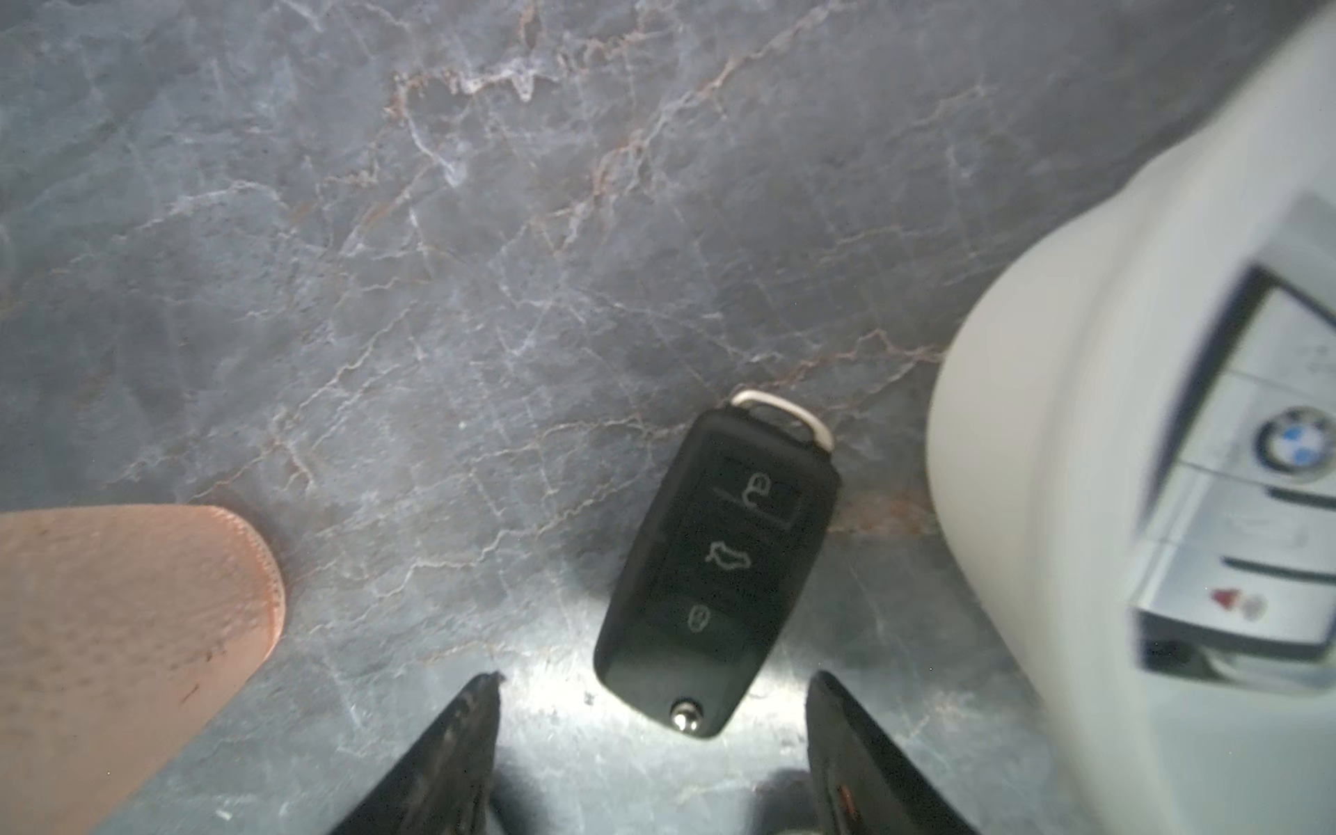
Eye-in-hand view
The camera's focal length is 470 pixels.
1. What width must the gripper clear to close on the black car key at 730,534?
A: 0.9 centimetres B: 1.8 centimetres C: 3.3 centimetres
C
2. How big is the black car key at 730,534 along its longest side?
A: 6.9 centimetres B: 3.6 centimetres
A
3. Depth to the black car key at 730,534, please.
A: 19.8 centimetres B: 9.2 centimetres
B
